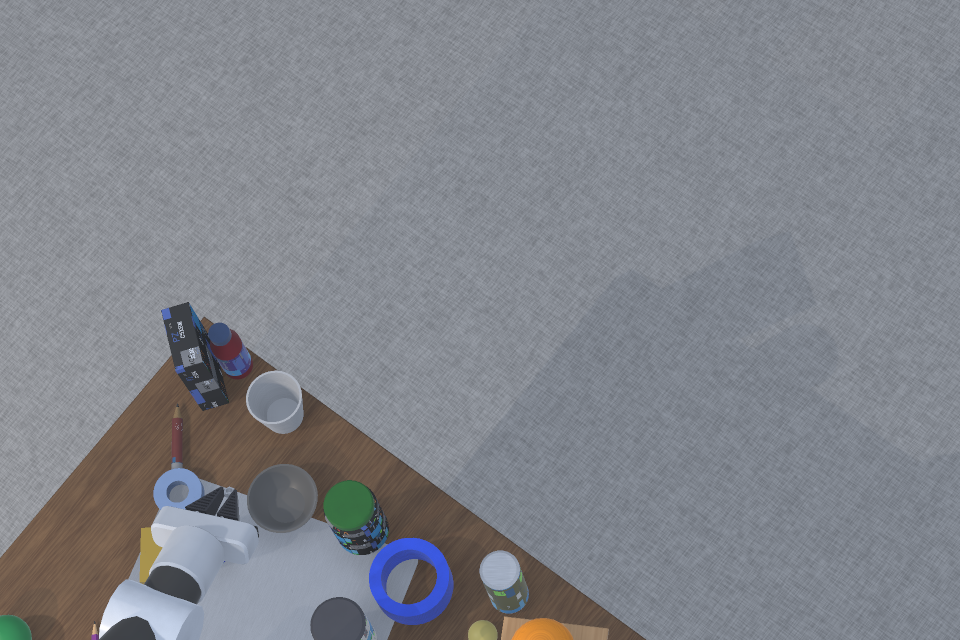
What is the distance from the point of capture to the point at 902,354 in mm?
4017

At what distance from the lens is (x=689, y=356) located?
4.057m

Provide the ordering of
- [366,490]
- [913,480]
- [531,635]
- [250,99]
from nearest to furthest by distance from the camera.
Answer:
1. [531,635]
2. [366,490]
3. [913,480]
4. [250,99]

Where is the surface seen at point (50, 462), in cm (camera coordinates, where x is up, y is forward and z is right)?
(-24.2, 411.7, -73.1)

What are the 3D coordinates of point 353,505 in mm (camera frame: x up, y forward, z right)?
(-247, 3217, -168)

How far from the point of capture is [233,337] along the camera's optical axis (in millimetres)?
3345

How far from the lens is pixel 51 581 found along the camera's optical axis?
11.030 feet

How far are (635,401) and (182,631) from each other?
4.461 ft

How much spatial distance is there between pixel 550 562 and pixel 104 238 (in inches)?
39.06

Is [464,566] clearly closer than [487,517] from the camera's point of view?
Yes

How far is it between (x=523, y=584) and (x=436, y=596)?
0.123 meters

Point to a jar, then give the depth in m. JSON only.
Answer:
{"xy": [355, 517], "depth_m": 3.210}

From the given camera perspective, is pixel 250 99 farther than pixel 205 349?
Yes

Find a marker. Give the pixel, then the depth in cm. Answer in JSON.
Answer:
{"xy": [177, 439], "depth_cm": 340.1}

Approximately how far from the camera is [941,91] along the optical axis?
13.713 ft

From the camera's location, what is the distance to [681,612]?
390.2 cm

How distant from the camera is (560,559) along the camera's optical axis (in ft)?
12.979

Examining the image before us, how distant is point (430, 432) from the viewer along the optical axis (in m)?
4.060

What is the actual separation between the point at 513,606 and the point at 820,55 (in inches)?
55.70
